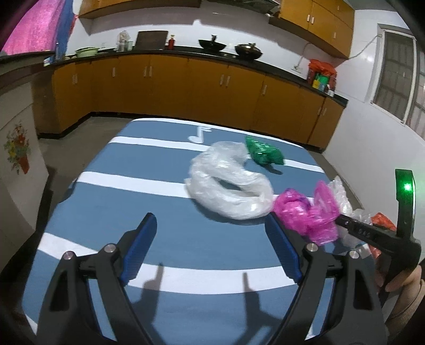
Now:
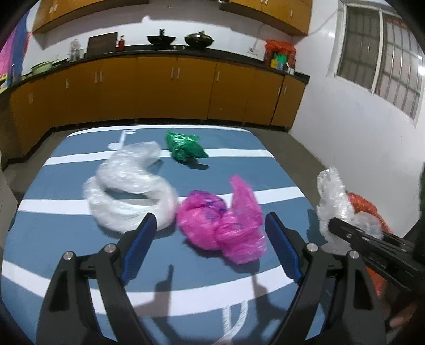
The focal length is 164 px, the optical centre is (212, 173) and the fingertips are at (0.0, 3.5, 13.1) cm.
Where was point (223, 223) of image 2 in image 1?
[310, 214]
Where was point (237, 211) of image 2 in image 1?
[319, 207]
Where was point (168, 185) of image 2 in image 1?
[268, 181]
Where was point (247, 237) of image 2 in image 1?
[326, 225]
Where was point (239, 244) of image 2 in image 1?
[322, 229]
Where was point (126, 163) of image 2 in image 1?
[226, 156]
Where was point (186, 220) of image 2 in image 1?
[287, 209]
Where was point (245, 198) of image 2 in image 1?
[327, 197]
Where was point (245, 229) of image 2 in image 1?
[327, 219]
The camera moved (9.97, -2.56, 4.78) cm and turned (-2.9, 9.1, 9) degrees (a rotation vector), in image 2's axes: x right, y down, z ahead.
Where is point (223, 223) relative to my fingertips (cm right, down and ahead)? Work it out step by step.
Same point in image 1: (310, 214)
Lens distortion: too large to triangulate
Depth ≈ 16.0 cm
Right of the camera ≈ 1.1 cm
Down from the camera ≈ 5.1 cm
Offset = (right, down, depth) − fingertips = (1.1, 5.1, 16.0) − (0.0, 3.5, 13.1) = (1.1, 1.6, 2.9) cm
Between the fingers? no
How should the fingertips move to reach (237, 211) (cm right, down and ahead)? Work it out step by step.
Same point in image 1: (319, 207)
Lens distortion: too large to triangulate
Depth ≈ 16.4 cm
Right of the camera ≈ 2.6 cm
Down from the camera ≈ 4.0 cm
Offset = (right, down, depth) − fingertips = (2.6, 4.0, 16.4) − (0.0, 3.5, 13.1) = (2.6, 0.5, 3.3) cm
Between the fingers? no
